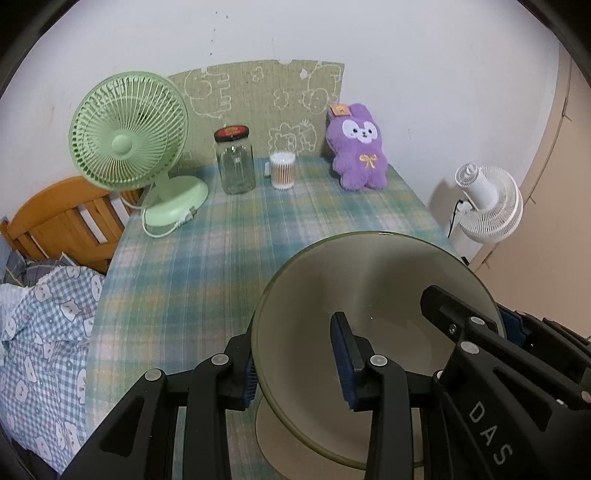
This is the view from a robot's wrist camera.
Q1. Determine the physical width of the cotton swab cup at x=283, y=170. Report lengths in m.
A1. 0.054

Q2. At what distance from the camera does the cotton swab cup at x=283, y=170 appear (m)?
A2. 0.448

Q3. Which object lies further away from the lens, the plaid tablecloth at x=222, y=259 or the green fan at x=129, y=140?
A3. plaid tablecloth

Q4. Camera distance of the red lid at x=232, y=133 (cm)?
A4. 37.9

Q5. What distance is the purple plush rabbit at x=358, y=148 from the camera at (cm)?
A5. 44.6

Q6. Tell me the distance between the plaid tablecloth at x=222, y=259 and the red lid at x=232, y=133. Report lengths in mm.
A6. 244

